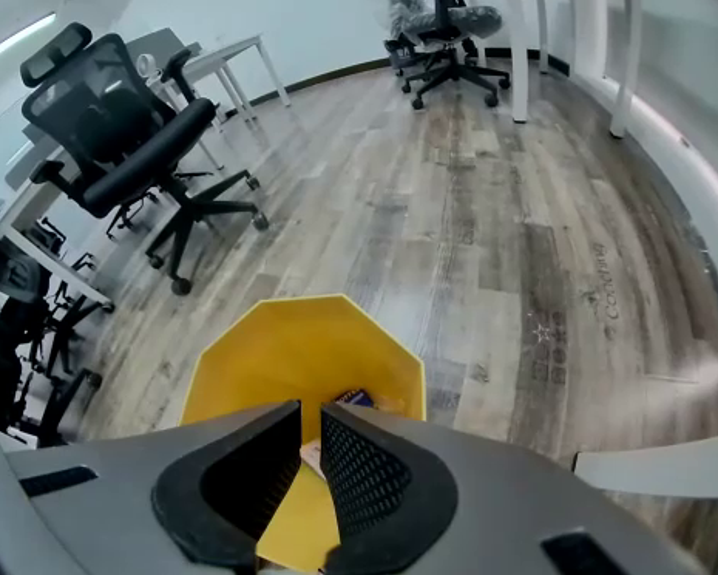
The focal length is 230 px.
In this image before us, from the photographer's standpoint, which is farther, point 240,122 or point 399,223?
point 240,122

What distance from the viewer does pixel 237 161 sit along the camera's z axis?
1350 millimetres

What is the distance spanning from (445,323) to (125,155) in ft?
4.08

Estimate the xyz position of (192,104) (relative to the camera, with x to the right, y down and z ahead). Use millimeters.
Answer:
(-484, -585, 495)

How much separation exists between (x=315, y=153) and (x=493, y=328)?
105.6cm

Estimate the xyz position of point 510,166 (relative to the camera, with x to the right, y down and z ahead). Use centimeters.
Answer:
(51.2, -38.8, 68.8)

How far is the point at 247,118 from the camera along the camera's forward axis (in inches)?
83.54

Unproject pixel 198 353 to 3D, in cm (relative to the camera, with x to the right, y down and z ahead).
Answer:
(-45.0, 19.2, 55.1)

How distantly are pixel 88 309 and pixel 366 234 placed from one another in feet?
4.57

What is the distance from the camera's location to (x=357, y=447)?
3.12 inches

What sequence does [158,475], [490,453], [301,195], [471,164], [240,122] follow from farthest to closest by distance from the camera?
[240,122], [301,195], [471,164], [490,453], [158,475]

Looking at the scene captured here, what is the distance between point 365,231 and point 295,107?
6.393 ft

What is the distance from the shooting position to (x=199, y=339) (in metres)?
0.58

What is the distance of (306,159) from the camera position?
40.64 inches

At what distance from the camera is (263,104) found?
2421 millimetres

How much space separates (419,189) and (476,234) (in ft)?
0.80

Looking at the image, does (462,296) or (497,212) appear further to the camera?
(497,212)

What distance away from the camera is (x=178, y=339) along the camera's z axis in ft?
1.95

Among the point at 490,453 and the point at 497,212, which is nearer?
the point at 490,453

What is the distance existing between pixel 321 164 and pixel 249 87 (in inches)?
109.22

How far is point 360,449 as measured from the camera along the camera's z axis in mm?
77

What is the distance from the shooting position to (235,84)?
1773mm

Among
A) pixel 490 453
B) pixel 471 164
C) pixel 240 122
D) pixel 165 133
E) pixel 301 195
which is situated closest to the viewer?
pixel 490 453
